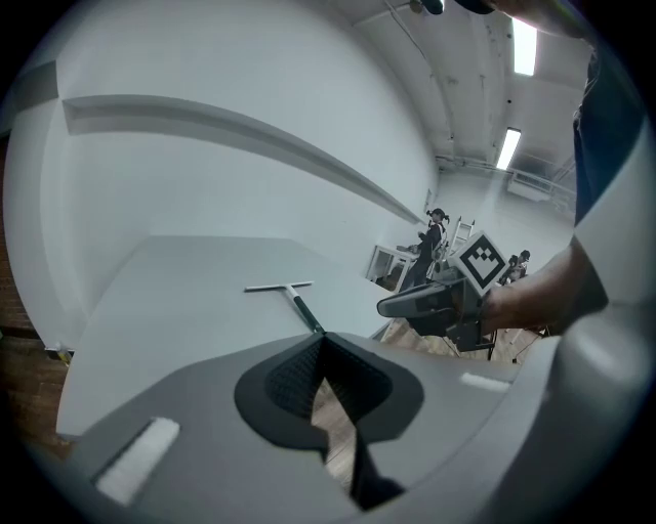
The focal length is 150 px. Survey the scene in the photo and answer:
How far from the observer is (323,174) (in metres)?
1.224

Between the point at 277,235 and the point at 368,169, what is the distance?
111.6cm

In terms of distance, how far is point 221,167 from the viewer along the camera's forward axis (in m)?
0.726

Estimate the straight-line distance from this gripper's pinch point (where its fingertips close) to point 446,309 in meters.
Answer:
0.174

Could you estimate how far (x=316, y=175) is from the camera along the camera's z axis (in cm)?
118.3

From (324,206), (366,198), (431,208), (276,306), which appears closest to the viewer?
(276,306)

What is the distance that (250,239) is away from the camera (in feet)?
3.149

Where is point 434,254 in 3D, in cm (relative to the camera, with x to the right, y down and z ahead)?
(167.7, -9.6, 214.8)

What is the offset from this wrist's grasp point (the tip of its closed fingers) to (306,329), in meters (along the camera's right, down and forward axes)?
(-0.057, 0.114, 0.245)

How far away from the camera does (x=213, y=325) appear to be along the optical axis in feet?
0.912

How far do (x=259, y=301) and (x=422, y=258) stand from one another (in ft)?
8.249

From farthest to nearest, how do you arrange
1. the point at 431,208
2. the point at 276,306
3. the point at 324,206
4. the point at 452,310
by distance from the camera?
1. the point at 431,208
2. the point at 324,206
3. the point at 276,306
4. the point at 452,310

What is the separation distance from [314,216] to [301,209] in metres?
0.146

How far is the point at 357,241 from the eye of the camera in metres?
1.914

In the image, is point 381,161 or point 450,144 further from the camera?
point 450,144

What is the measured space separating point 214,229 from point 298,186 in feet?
2.231

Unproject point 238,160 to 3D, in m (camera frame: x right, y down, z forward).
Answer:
(-0.542, -0.614, 0.771)

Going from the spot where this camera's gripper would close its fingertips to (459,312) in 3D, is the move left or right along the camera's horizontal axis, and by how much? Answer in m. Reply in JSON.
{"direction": "right", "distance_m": 0.171}

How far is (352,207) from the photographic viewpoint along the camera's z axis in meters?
1.621

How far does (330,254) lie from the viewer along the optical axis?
1.668 m

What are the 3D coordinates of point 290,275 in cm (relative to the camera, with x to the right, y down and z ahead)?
(-14.8, 6.2, 61.2)

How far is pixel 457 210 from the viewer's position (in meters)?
3.108

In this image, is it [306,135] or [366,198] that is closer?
[306,135]

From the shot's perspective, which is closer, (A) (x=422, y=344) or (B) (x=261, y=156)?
(B) (x=261, y=156)

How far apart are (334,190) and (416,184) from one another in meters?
1.936

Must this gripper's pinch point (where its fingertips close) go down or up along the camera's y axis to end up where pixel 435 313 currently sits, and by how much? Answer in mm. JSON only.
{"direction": "down", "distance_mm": 24}

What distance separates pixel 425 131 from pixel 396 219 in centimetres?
183.4
